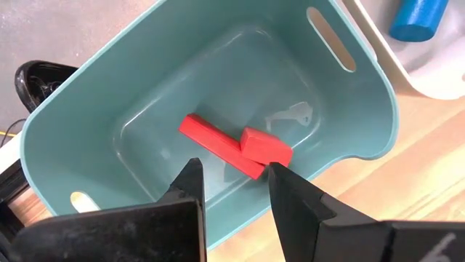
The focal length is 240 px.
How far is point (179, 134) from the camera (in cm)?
21.1
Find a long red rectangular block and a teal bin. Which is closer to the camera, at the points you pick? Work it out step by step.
Long red rectangular block: at (199, 130), depth ≈ 18.0 cm
Teal bin: at (231, 61), depth ≈ 20.3 cm
Depths: 18.0 < 20.3
Closer: long red rectangular block
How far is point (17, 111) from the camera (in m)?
1.000
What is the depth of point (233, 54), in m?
0.202
